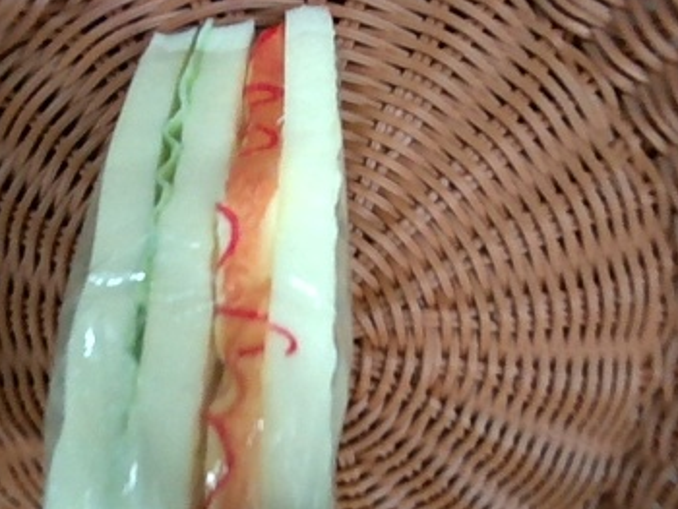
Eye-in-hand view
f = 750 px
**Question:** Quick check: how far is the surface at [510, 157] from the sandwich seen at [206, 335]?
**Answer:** approx. 0.108 metres

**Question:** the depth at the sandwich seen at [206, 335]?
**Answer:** approx. 0.135 metres

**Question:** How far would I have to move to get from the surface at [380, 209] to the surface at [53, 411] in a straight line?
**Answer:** approx. 0.109 metres

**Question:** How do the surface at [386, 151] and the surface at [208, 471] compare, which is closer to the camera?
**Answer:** the surface at [208, 471]

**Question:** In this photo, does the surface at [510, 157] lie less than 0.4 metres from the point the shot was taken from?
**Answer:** yes

